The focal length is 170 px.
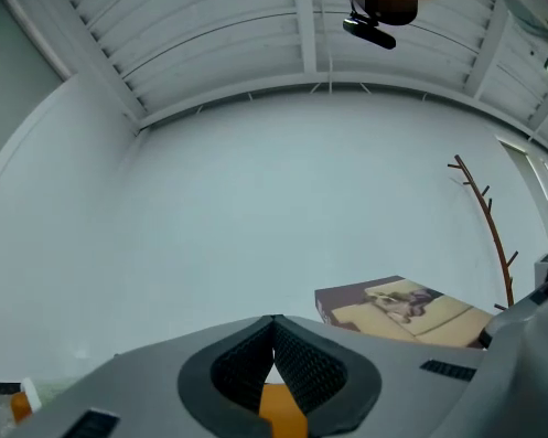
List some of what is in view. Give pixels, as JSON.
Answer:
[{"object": "book", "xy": [405, 309]}]

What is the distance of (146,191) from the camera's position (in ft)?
3.929

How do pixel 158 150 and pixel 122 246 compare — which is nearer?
pixel 122 246

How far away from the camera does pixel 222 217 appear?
95.6cm

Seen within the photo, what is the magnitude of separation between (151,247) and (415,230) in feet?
5.104

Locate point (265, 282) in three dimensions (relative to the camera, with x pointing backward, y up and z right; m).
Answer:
(-0.738, -0.299, -0.041)

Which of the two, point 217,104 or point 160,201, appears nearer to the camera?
point 160,201

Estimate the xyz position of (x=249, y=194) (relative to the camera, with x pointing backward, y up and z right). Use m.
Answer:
(-1.001, 0.149, -0.147)

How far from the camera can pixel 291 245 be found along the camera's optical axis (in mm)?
806

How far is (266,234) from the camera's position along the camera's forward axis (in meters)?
0.856

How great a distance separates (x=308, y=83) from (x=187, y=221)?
168.2 cm

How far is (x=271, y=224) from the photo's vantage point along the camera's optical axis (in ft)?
2.886

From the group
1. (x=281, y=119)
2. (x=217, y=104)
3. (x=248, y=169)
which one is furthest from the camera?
(x=217, y=104)

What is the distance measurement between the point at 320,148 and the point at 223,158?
70.9 cm

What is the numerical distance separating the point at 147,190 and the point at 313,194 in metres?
1.328

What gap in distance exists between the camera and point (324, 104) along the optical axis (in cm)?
135.0

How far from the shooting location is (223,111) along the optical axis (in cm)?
157.9

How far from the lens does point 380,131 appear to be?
3.556 ft
